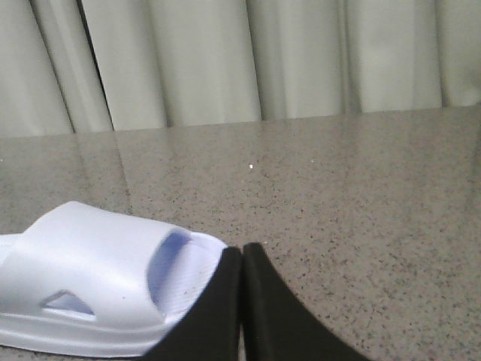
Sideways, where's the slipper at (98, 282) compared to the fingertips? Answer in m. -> 0.078 left
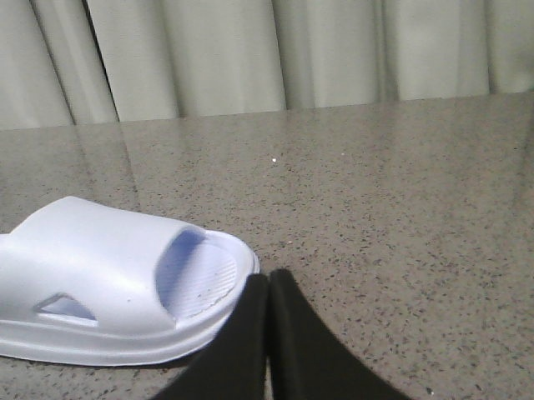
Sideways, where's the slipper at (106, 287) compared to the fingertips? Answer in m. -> 0.077 left
